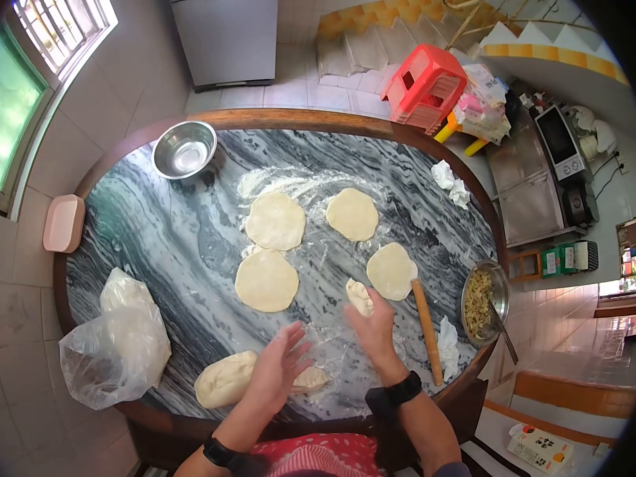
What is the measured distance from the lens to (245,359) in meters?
0.401

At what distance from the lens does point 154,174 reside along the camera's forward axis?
1.548ft

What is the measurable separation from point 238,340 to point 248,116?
523 millimetres

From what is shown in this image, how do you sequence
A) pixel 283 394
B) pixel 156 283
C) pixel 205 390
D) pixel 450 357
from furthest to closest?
pixel 450 357 > pixel 156 283 > pixel 205 390 > pixel 283 394

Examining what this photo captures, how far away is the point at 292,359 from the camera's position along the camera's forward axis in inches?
14.30

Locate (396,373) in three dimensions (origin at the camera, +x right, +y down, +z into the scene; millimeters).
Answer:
(125, 205, 321)

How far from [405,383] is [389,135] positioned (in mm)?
591

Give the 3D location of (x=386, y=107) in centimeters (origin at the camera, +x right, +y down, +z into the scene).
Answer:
(57.6, -107.1, 173.9)

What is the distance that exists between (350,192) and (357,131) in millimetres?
187

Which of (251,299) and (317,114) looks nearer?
(251,299)

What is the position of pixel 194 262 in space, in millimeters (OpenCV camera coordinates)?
(-251, 48, 451)

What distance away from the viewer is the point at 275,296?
1.514ft

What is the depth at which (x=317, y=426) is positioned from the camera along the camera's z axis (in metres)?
0.424

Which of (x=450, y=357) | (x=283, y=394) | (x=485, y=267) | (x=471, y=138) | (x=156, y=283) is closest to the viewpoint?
(x=283, y=394)

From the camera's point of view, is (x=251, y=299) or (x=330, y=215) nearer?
(x=251, y=299)

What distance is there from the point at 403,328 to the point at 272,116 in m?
0.592

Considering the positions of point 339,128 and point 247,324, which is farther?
point 339,128

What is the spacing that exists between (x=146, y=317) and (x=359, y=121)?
680 millimetres

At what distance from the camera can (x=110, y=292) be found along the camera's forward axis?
1.169 feet

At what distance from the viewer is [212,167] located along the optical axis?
497mm

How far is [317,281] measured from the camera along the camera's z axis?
19.14 inches

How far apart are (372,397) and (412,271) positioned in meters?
0.311

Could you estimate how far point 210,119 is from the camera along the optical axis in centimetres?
52.9
